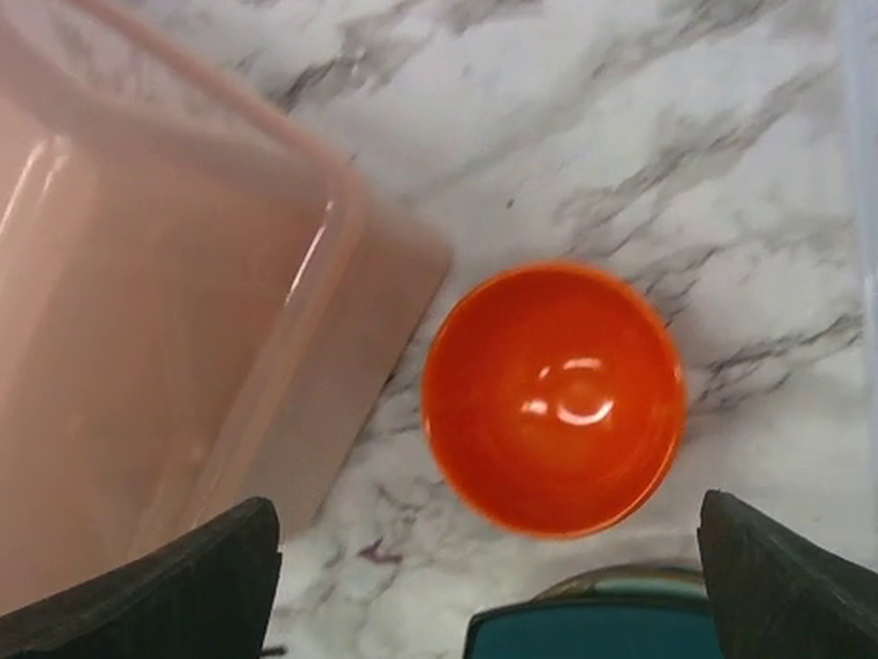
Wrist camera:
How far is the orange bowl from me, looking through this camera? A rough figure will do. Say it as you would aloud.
Thirty-three centimetres

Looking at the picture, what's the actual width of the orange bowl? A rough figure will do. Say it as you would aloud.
Eleven centimetres

